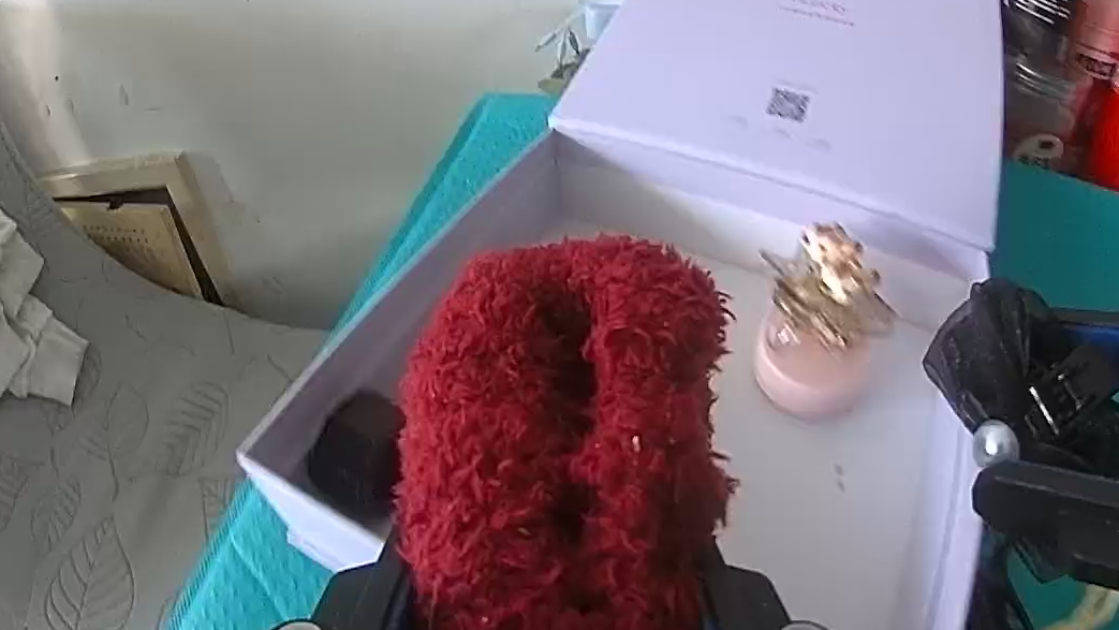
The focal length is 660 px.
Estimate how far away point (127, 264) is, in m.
0.761
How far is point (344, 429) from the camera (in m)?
0.221
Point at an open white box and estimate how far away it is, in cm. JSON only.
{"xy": [954, 533], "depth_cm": 18.4}
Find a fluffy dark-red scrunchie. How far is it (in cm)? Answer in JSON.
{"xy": [562, 501], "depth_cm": 9.5}
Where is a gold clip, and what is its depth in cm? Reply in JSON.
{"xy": [820, 330], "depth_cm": 24.4}
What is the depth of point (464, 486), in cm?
9.7
